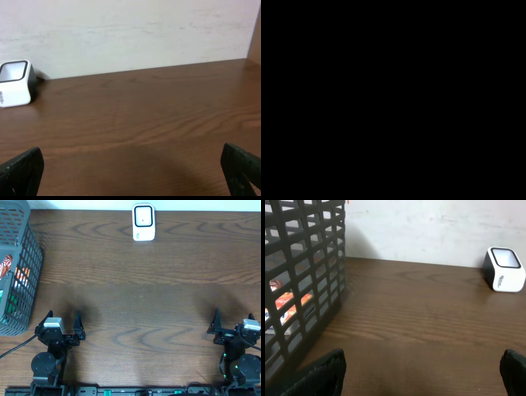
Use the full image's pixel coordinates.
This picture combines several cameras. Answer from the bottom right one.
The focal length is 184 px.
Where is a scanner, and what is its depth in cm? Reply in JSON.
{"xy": [504, 269], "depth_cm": 46.5}
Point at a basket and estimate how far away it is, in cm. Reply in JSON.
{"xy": [291, 277], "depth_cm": 20.8}
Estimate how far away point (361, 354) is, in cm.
28.6
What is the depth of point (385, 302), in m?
0.405
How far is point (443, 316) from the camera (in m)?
0.382
